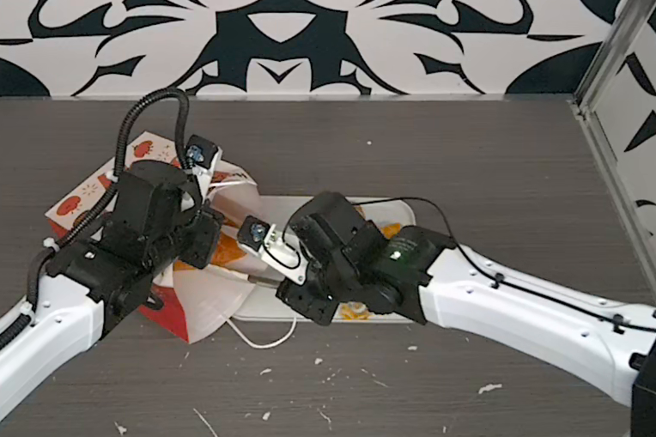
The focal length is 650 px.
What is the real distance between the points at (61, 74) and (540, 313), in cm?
98.1
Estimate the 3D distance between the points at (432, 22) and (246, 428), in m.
0.750
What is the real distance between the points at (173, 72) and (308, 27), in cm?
26.9
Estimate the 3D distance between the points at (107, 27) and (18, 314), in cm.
73.4
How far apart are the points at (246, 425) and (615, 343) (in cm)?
51.7
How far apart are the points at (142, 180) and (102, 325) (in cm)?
13.7
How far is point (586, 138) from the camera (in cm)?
121.1
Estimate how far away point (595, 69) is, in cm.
120.5
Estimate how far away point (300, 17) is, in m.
1.147
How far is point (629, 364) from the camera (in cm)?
45.6
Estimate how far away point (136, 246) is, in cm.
62.5
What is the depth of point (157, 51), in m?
1.190
